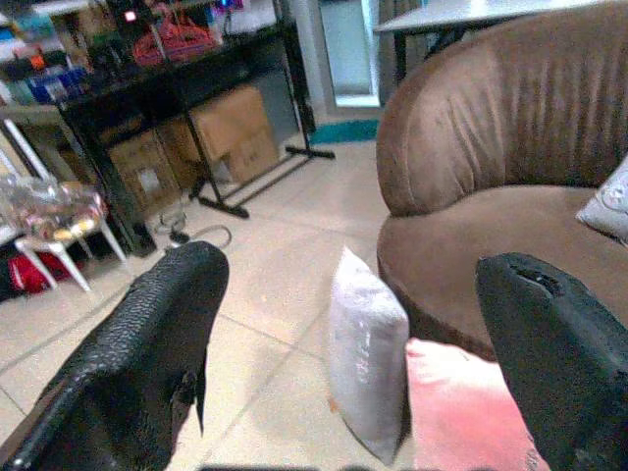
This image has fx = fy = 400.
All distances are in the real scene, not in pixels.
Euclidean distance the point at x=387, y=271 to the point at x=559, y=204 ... 416 mm.
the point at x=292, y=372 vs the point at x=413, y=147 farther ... The point at x=292, y=372.
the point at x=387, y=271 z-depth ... 892 mm.
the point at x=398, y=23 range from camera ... 1296 mm.
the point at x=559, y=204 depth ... 896 mm.
